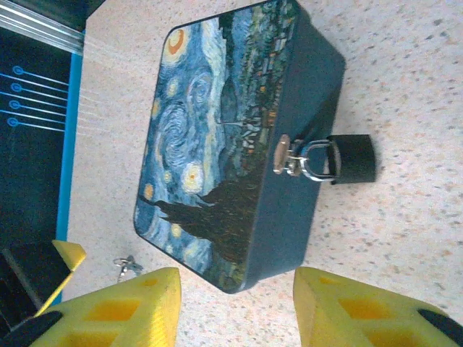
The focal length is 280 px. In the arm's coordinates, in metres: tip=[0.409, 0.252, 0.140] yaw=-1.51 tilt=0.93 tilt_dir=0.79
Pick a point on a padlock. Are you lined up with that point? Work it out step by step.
Padlock: at (352, 157)
Where the gripper would land, going straight down: (364, 252)
Offset right in the image ~ 0.006 m (as if seen from straight overhead; perspective puts the point's pixel left of the landing spot)
Offset up in the image ~ 0.059 m
Image right, in the arm's axes = (cos(yaw), sin(yaw)) = (cos(-1.51), sin(-1.51)) = (0.061, -0.998)
Image up, in the arm's axes = (-sin(yaw), cos(yaw)) = (0.998, 0.061)
Move = offset right * image right + offset up * image up = 0.006 * (0.061, -0.998) + 0.059 * (0.998, 0.061) = (0.059, -0.002) m
Target = tip + move = (0.409, 0.252) + (0.059, -0.002) = (0.468, 0.250) m
Distance to move = sqrt(0.059**2 + (-0.002)**2) = 0.059 m
Lined up (within 0.02 m)? 0.059 >= 0.02, so no
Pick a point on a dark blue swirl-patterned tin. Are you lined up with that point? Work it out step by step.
Dark blue swirl-patterned tin: at (217, 144)
Where the gripper would land, going straight down: (364, 252)
Offset right in the image ~ -0.059 m
Offset up in the image ~ 0.069 m
Image right, in the arm's axes = (cos(yaw), sin(yaw)) = (cos(-1.51), sin(-1.51)) = (0.061, -0.998)
Image up, in the arm's axes = (-sin(yaw), cos(yaw)) = (0.998, 0.061)
Move = offset right * image right + offset up * image up = -0.059 * (0.061, -0.998) + 0.069 * (0.998, 0.061) = (0.065, 0.063) m
Target = tip + move = (0.409, 0.252) + (0.065, 0.063) = (0.474, 0.315) m
Distance to move = sqrt(0.065**2 + 0.063**2) = 0.091 m
Lined up (within 0.02 m)? 0.091 >= 0.02, so no
